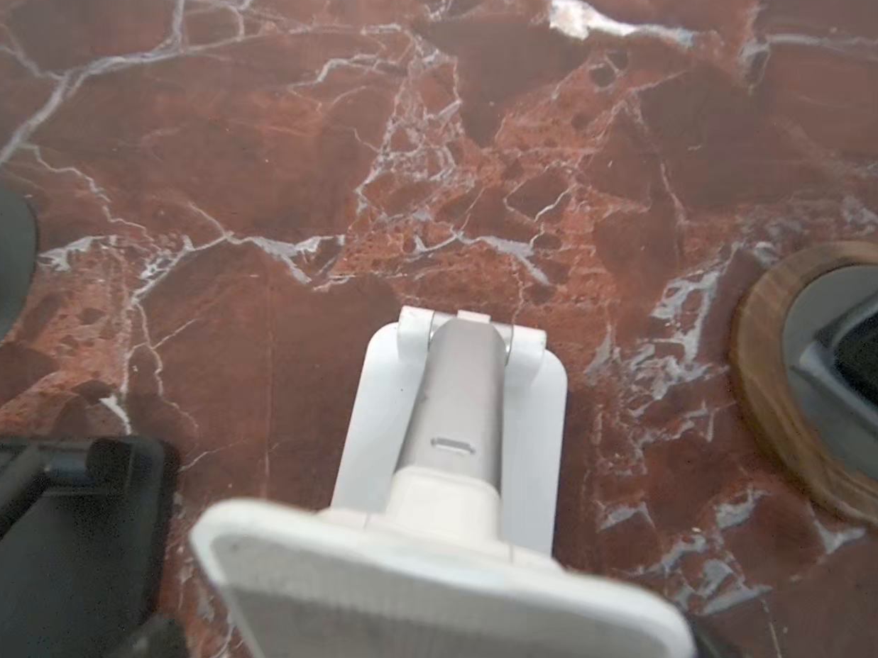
Is the empty white stand @ (447,449) sitting within 1 centimeter of the gripper's centerline? Yes or no?
no
If the camera-carrying gripper advances 4 centimeters, do the fingertips stop short of the point even with the empty white stand @ (447,449)? Yes or no?
no
To get the empty white stand @ (447,449) over to the wood-rimmed stand @ (788,405), would it have to go right or left in the image?
right
If the robot picked up the wood-rimmed stand @ (788,405) and carried it to the empty white stand @ (447,449), would that object end up farther from the camera or closer to it than where it started?
closer
